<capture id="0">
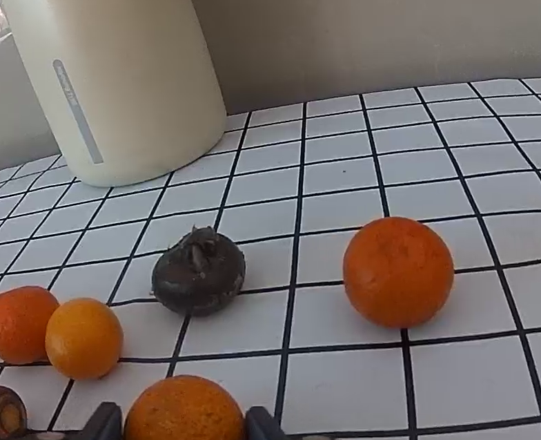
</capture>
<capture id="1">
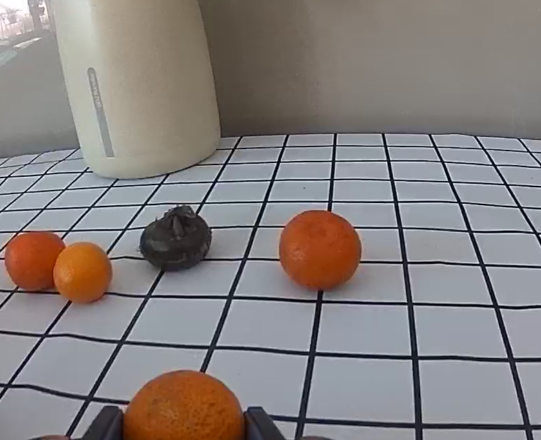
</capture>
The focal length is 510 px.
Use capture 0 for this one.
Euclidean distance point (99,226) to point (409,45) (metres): 0.301
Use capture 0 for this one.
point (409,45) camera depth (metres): 0.426
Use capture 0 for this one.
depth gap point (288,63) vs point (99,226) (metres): 0.121
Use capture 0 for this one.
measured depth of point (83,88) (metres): 0.324
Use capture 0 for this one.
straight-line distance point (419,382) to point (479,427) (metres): 0.029
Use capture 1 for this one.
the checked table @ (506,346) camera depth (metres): 0.223
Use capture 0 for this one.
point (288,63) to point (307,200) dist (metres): 0.198
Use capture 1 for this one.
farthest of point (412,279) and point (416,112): point (416,112)
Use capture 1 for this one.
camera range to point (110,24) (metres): 0.390
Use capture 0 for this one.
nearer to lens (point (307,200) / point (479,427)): point (479,427)
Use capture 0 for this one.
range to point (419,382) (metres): 0.174
